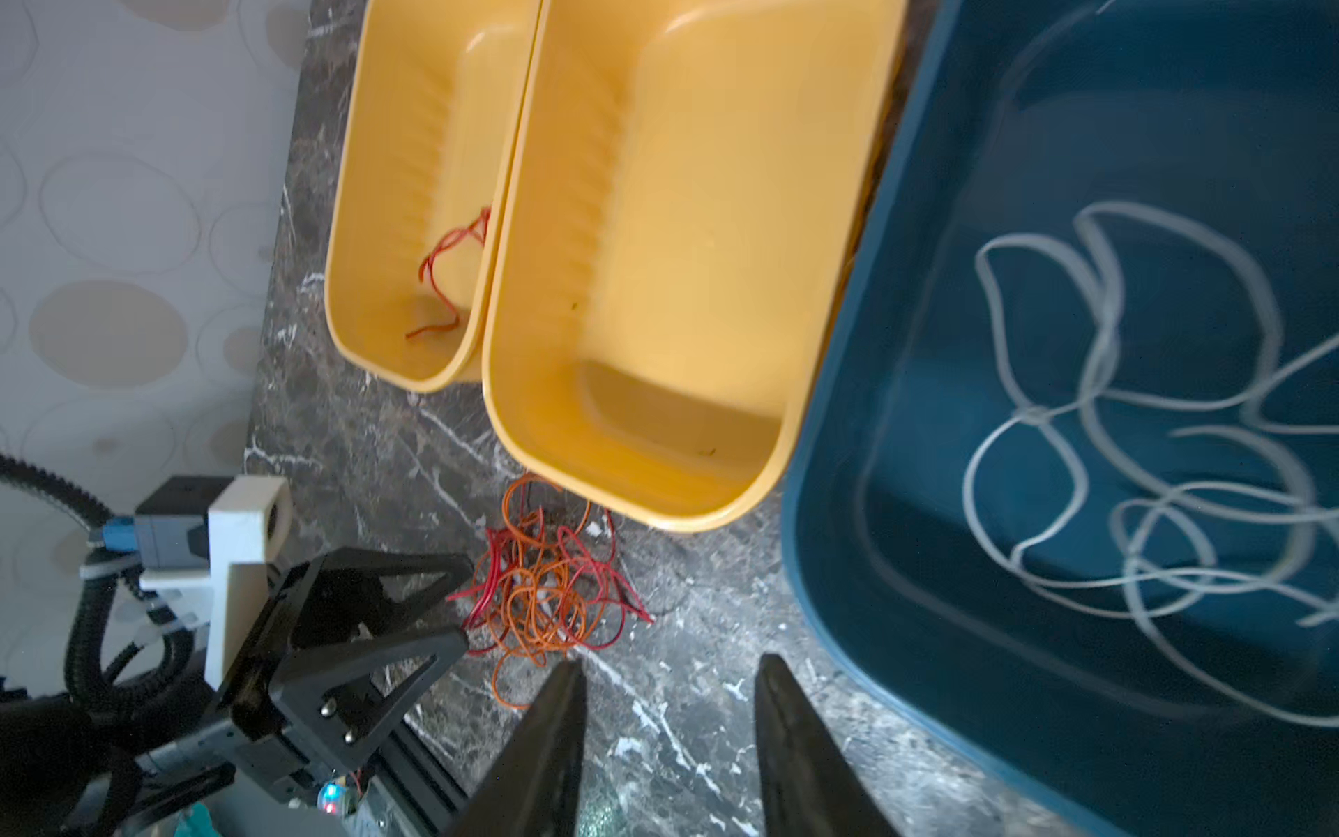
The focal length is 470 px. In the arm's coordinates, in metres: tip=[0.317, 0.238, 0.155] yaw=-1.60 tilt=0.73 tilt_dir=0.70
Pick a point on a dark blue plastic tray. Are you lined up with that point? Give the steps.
Dark blue plastic tray: pixel (818, 508)
Spot straight below the gripper: (821, 549)
Offset right in the picture ≈ 0.009 m
Offset up in the picture ≈ 0.022 m
Picture right, in the arm's axes = (cos(yaw), sin(yaw)) = (cos(-1.60), sin(-1.60)) = (-0.029, -1.000)
Picture up, in the arm's axes = (-sin(yaw), cos(yaw)) = (1.000, -0.029)
Move = offset right * picture right + offset up * picture up = 0.009 * (-0.029, -1.000) + 0.022 * (1.000, -0.029) = (0.022, -0.010) m
New position = tip + move = (0.317, 0.238) + (0.022, -0.010) = (0.339, 0.228) m
Length of the move = sqrt(0.022^2 + (-0.010)^2) = 0.024 m
Lined up (within 0.02 m)? 0.024 >= 0.02, so no
